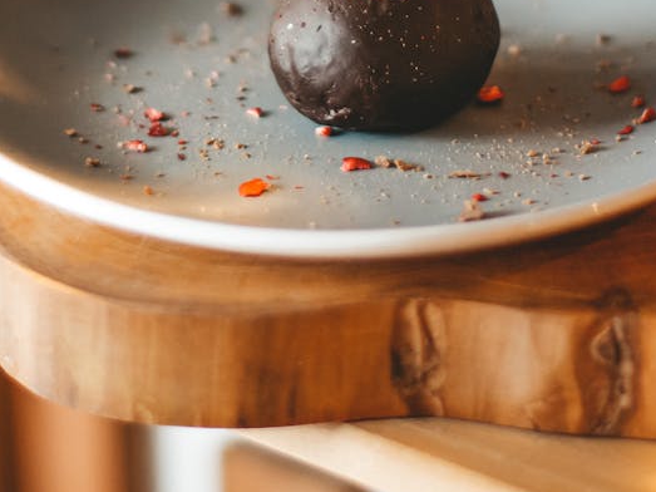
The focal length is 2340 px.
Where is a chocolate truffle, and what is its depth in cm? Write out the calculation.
Position in the image: (383, 38)
Edge pixels: (267, 47), (498, 26)
Apparent size = sqrt((498 - 267)**2 + (47 - 26)**2) = 232 px
Physical size ~ 4.8 cm
Depth = focal length * physical size / apparent size = 2340 * 4.8 / 232 = 48.4 cm
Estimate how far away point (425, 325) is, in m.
0.43
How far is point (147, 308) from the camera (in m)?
0.43
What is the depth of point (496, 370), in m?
0.43
